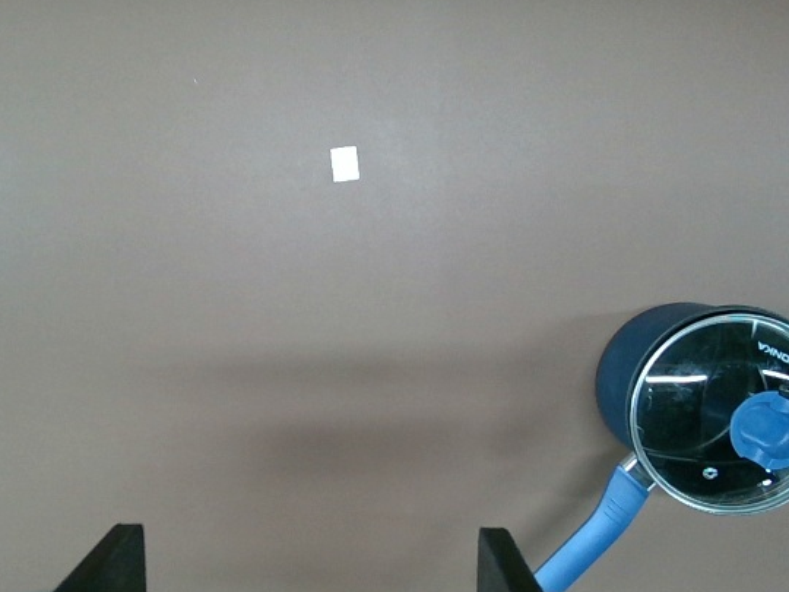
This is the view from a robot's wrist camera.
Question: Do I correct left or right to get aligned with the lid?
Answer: It's right for the lid.

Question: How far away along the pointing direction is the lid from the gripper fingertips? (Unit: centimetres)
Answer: About 29.5 centimeters, forward only.

